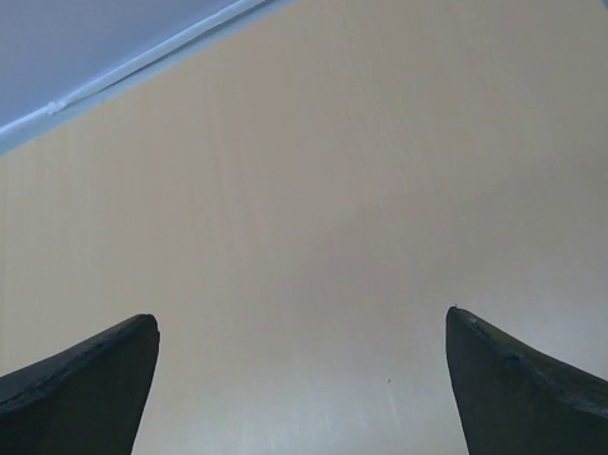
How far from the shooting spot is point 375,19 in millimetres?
438

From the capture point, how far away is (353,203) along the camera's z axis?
38.7 centimetres

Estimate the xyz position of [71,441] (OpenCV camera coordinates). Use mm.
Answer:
(-46, 42, 95)

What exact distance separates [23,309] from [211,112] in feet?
0.880

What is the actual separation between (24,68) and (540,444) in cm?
60.5

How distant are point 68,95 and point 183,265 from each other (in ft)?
0.943

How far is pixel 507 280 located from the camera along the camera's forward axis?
32.3cm

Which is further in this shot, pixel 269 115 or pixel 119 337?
pixel 269 115

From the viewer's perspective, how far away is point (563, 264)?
12.31 inches

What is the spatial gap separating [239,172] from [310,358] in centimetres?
17.7

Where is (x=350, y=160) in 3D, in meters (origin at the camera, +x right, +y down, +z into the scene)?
(0.037, -0.053, 0.401)

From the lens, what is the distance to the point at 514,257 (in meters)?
0.326

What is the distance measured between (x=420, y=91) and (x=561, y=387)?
0.345 m

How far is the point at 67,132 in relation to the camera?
0.554 meters

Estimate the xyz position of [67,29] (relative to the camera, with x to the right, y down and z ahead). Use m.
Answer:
(-0.234, -0.196, 0.510)

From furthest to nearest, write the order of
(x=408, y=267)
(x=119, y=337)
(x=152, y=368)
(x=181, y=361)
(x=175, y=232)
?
(x=175, y=232), (x=181, y=361), (x=408, y=267), (x=152, y=368), (x=119, y=337)

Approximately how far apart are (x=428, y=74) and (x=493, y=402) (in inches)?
13.32

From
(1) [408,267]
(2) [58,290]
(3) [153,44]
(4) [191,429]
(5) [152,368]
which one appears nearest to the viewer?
(5) [152,368]

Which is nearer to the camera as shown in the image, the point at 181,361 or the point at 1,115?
the point at 181,361

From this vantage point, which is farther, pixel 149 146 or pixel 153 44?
pixel 153 44

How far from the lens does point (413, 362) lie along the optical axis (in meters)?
0.329

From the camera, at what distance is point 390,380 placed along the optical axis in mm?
331

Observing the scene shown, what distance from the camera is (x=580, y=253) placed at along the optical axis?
311mm
